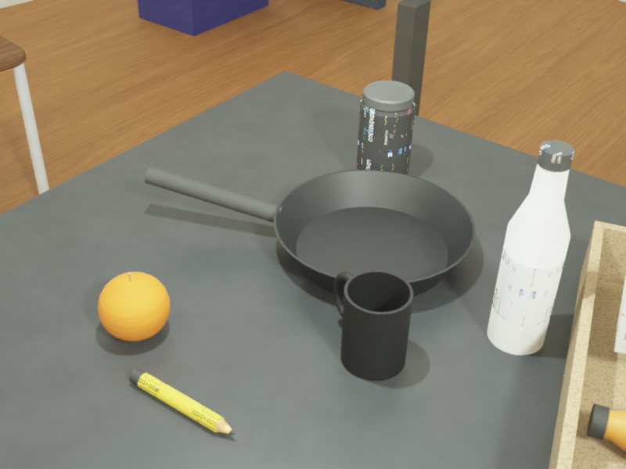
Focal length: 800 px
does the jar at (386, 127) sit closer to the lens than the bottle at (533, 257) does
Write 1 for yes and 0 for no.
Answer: 0
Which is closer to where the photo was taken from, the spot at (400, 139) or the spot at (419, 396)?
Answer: spot at (419, 396)
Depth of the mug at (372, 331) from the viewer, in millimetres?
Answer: 770
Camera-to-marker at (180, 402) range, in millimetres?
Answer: 761
